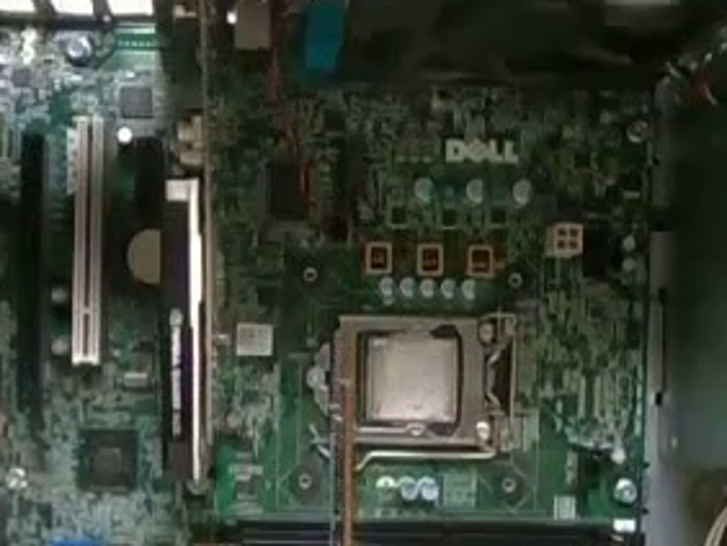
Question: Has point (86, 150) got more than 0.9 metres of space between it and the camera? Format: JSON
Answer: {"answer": false}

